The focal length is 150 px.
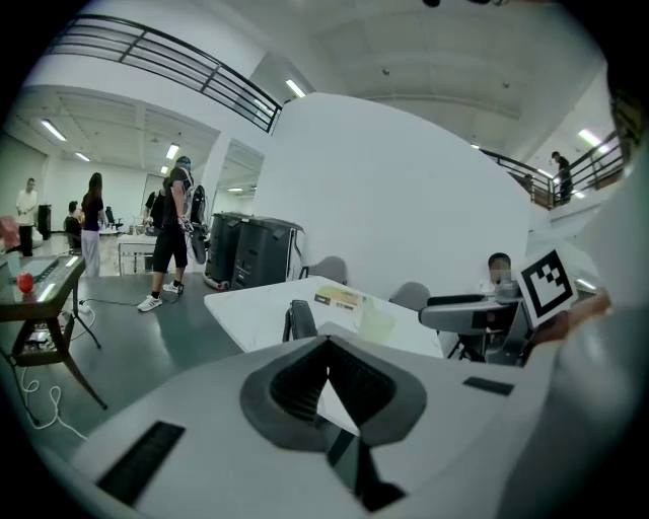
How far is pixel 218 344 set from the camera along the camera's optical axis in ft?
3.319

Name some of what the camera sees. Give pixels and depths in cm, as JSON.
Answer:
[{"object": "cup", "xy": [377, 322], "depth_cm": 31.4}]

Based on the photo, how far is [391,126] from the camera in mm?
1466

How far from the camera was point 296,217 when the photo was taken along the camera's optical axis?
212.9cm

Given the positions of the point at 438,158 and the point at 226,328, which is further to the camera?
the point at 438,158

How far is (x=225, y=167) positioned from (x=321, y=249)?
4.278m

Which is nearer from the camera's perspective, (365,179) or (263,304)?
(263,304)

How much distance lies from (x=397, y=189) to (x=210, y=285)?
2671 mm

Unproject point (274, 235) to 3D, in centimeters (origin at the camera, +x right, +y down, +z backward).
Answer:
(-48.8, -23.4, -141.2)

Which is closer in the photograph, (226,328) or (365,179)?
(226,328)

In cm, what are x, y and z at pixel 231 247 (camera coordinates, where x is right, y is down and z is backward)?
(-123.3, -16.1, -183.0)

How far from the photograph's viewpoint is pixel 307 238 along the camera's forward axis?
6.661ft

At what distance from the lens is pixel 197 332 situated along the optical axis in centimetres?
101.7

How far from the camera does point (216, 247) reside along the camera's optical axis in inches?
70.03

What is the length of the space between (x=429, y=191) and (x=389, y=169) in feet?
1.646

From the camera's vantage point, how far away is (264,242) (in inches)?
54.32

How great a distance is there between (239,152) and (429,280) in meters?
3.884

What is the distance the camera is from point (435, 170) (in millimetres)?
1283
